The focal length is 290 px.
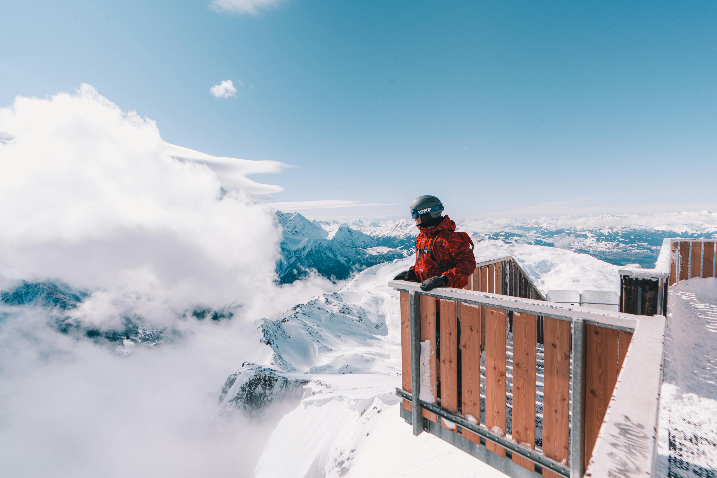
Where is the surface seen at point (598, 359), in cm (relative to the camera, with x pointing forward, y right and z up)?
(240, 201, -102)

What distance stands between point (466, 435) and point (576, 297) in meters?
6.72

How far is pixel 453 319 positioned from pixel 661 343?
5.96ft

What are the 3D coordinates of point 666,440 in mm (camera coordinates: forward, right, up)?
(2477, 2663, -1745)

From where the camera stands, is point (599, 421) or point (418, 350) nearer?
point (599, 421)

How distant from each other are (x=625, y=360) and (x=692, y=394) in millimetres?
2589

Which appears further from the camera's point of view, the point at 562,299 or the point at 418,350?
the point at 562,299

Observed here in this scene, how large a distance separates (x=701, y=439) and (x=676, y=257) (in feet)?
28.2

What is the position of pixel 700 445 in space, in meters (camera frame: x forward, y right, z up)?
(2.41, 2.89, -1.74)

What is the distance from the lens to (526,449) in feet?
9.61

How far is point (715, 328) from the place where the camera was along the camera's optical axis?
473 cm

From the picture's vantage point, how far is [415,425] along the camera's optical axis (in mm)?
3888

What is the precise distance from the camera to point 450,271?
141 inches

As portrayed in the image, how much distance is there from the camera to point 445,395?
11.9 feet

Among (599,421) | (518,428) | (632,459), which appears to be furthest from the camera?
(518,428)

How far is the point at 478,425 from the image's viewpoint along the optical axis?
332cm

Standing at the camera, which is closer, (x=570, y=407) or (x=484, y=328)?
(x=570, y=407)

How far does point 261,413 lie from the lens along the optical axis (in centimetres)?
3560

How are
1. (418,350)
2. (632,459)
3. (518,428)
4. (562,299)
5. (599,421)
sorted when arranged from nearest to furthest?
(632,459), (599,421), (518,428), (418,350), (562,299)

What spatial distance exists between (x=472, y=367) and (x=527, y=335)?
819 millimetres

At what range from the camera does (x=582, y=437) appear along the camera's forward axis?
98.3 inches

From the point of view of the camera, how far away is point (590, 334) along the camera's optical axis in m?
2.44

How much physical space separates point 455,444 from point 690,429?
7.23 feet
